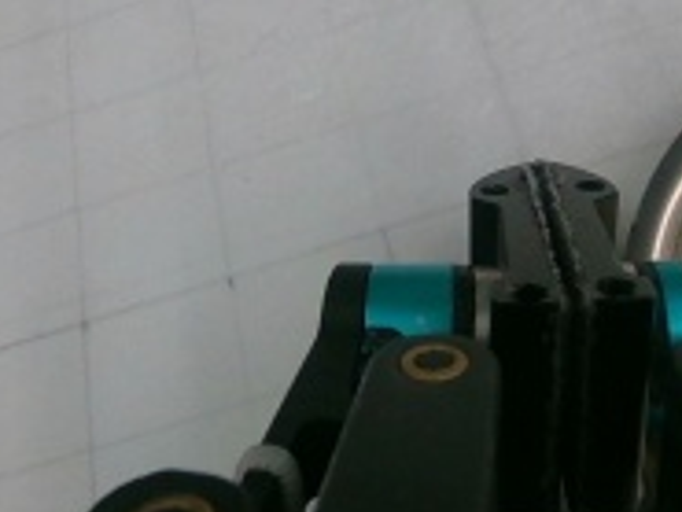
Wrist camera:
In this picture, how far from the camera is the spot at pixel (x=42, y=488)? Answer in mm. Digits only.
122
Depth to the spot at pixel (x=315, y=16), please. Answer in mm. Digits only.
139
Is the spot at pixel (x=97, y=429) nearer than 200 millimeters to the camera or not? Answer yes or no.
yes
